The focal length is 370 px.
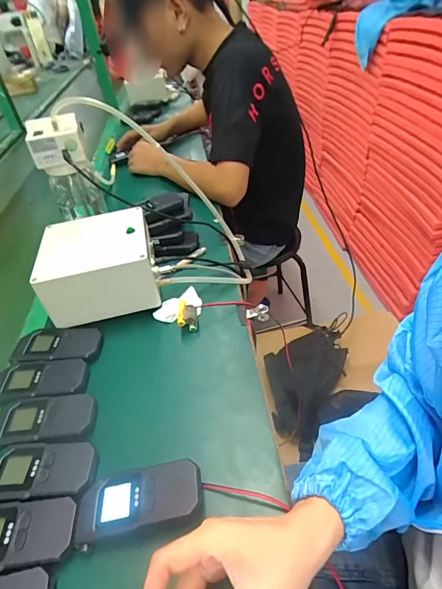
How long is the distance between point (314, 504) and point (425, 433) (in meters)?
0.13

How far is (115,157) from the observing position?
1049 millimetres

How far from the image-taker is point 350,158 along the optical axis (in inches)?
64.51

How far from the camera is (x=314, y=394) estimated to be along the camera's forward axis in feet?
2.64

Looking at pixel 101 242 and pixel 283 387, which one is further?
pixel 283 387

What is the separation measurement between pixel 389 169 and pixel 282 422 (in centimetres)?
106.1

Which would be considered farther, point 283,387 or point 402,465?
point 283,387

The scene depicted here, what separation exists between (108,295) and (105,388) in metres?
0.13

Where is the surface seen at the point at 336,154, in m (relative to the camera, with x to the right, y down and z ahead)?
(0.553, -0.673, 1.771)

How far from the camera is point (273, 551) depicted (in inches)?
10.67

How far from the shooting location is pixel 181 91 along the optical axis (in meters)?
1.45

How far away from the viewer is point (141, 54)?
3.254 ft

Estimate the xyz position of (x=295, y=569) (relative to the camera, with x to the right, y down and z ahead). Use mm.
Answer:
(54, 200, 268)

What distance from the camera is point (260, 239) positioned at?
102.9 centimetres

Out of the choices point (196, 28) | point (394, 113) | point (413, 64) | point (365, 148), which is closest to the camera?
point (196, 28)

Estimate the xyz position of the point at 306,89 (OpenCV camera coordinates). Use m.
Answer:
(0.478, -1.145, 2.056)

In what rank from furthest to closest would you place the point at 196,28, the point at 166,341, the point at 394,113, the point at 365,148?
the point at 365,148 → the point at 394,113 → the point at 196,28 → the point at 166,341

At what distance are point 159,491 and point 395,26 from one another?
5.172 feet

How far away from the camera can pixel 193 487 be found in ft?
1.13

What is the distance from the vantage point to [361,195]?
5.203ft

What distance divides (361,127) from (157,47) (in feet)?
2.99

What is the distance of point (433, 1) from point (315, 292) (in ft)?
3.68

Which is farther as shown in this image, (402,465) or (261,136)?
(261,136)
